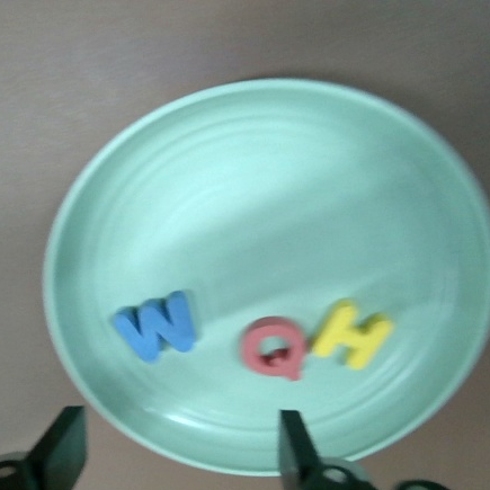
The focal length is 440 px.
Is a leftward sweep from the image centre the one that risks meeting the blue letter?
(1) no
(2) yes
2
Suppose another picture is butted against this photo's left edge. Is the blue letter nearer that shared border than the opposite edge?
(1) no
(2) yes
2
